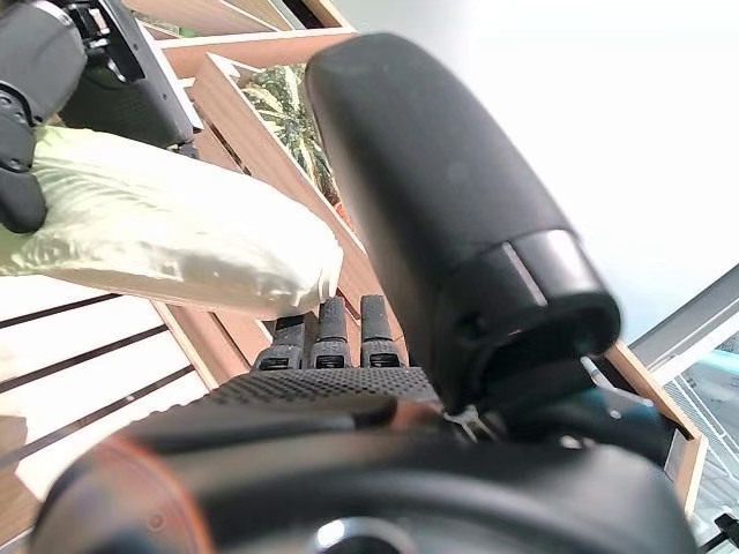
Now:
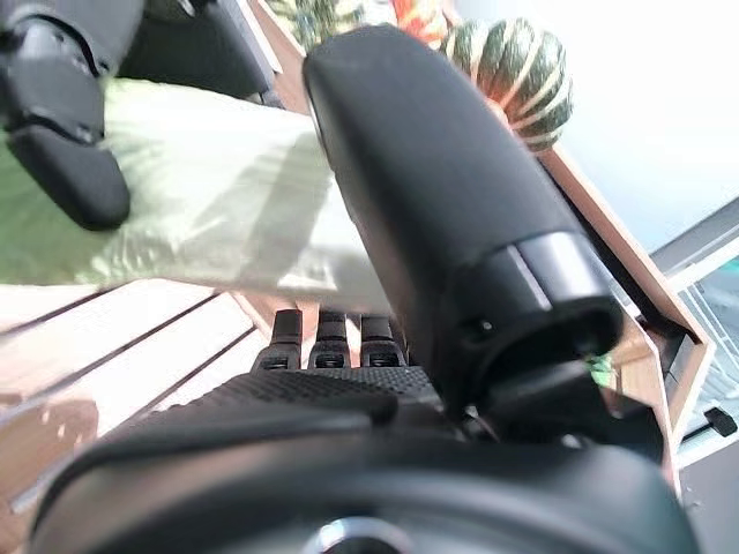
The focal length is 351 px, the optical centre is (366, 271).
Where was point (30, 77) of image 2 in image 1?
out of view
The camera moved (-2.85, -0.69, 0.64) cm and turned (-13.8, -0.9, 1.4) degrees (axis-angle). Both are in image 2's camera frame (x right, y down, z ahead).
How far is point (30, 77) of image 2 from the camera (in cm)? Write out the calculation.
In image 1: out of view, so can't triangulate
Depth ~ 10.6 cm
